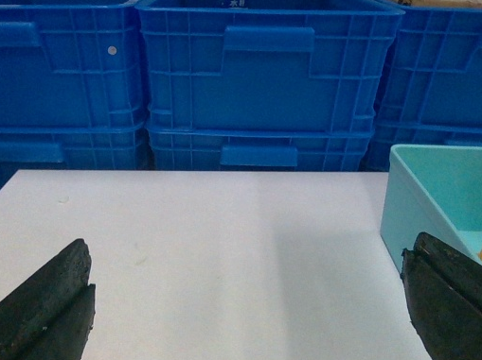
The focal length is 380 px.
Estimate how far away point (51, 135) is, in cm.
52.1
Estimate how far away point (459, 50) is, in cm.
49.5
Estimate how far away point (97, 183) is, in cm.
50.5
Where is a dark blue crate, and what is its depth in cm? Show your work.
Pixel: (294, 61)
Endpoints: (148, 53), (384, 56)
Span in the image = sqrt((384 - 148)^2 + (56 - 53)^2) = 236 px
True span ≈ 29.2 cm
Distance = focal length * true span / span in the image = 380 * 29.2 / 236 = 47.0 cm
